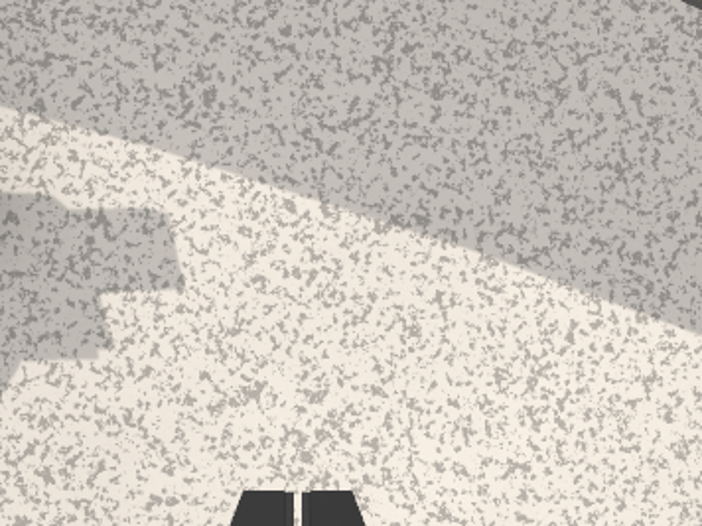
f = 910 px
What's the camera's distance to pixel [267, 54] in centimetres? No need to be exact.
17 centimetres, roughly.
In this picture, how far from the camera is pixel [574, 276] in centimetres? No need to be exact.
Roughly 17 centimetres from the viewpoint.
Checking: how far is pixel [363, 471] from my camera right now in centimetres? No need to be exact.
17 centimetres.
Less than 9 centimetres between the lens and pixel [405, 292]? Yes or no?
no
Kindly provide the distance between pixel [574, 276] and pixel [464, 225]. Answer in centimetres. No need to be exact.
I'd say 2 centimetres.
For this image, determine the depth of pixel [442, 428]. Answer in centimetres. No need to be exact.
17 centimetres.
